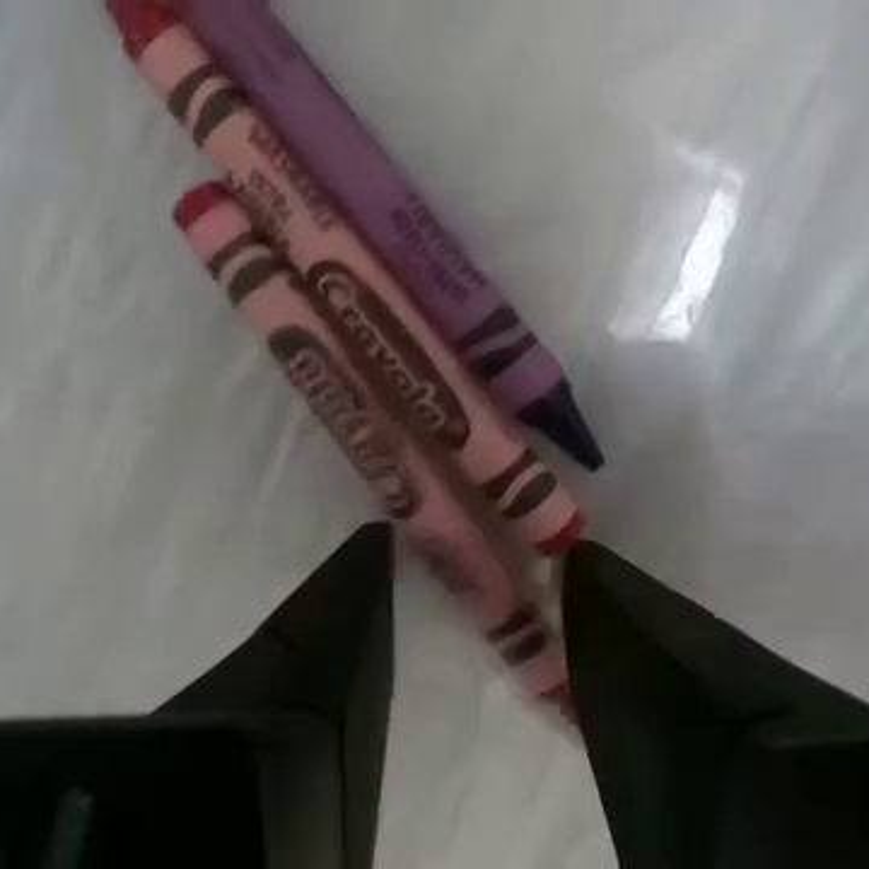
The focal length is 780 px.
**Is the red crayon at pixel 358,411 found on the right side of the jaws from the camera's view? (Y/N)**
N

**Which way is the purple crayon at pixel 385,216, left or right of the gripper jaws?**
left

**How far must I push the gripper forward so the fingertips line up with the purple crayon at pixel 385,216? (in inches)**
0.2 inches

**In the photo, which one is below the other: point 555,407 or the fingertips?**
the fingertips

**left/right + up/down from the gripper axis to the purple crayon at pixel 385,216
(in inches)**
left by 0.5 inches, then up by 1.9 inches

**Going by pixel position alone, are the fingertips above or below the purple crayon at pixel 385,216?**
below

